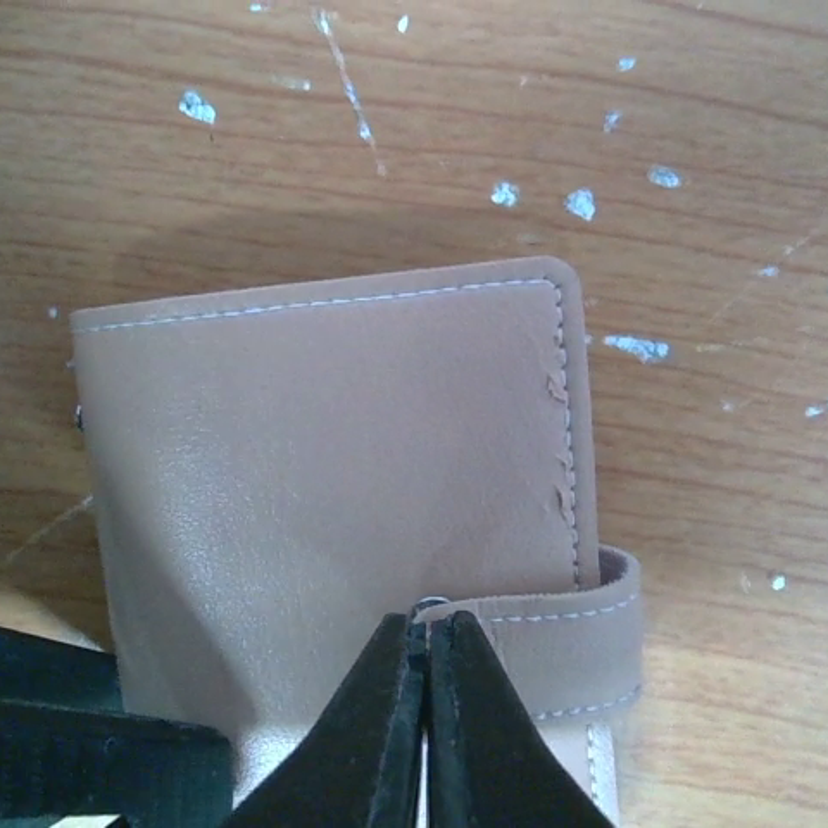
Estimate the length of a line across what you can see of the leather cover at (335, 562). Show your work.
Actual size ≈ 7.3 cm
Edges: (107, 587), (596, 534)
Size in pixels = √((596 - 107)² + (587 - 534)²) = 492 px
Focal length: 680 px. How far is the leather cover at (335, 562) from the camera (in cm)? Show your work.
Distance = focal length × actual size / size in pixels = 680 × 7.3 / 492 = 10.1 cm
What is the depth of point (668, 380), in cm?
11.2
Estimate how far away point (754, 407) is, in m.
0.111
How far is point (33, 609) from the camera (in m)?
0.123
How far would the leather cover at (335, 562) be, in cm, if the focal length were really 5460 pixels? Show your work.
Distance = focal length × actual size / size in pixels = 5460 × 7.3 / 492 = 81.0 cm
